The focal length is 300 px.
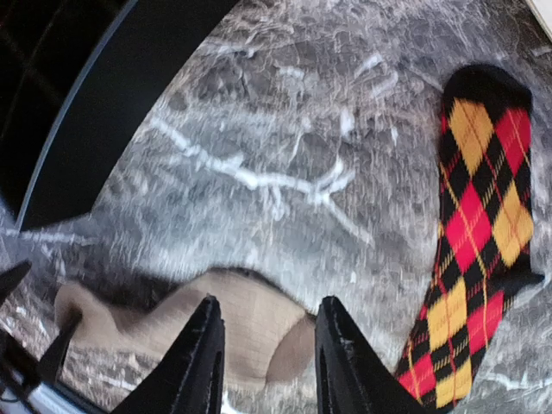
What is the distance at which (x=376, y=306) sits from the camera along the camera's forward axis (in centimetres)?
18.8

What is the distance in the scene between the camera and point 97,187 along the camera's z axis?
0.684 ft

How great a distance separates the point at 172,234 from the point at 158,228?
1.3cm

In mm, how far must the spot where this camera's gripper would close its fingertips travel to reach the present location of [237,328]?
147

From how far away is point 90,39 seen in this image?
0.171m

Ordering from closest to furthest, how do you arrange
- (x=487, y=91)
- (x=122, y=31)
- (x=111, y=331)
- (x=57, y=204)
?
(x=122, y=31)
(x=487, y=91)
(x=57, y=204)
(x=111, y=331)

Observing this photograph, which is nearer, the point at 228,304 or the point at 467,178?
the point at 467,178

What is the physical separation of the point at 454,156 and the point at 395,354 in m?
0.149

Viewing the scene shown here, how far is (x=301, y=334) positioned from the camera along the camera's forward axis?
0.203 m

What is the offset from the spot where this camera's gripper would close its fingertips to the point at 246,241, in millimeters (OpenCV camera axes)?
(-16, -7, 118)

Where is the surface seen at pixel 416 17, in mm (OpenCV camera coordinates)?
(97, -124, 148)

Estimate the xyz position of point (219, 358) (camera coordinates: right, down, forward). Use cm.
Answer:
(-1.3, 4.2, 7.4)

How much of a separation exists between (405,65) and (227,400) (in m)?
0.303

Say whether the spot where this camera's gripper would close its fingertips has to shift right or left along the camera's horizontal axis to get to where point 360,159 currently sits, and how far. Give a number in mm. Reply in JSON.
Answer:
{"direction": "right", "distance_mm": 56}

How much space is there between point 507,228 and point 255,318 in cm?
19.0

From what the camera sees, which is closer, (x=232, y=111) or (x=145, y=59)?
(x=145, y=59)

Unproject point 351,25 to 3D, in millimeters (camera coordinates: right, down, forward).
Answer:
(53, -116, 159)

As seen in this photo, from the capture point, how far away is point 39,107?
0.186m

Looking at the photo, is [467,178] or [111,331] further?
[111,331]

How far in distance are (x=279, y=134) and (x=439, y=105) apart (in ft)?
0.344

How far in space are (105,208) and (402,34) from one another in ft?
0.835

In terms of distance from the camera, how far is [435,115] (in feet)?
0.519

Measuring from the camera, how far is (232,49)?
177 millimetres

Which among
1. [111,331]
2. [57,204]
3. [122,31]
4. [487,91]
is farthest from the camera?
[111,331]

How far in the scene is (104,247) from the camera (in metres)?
0.227

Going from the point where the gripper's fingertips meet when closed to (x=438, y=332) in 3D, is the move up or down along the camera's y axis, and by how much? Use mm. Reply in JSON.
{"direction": "down", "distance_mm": 60}

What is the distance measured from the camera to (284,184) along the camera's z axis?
0.186m
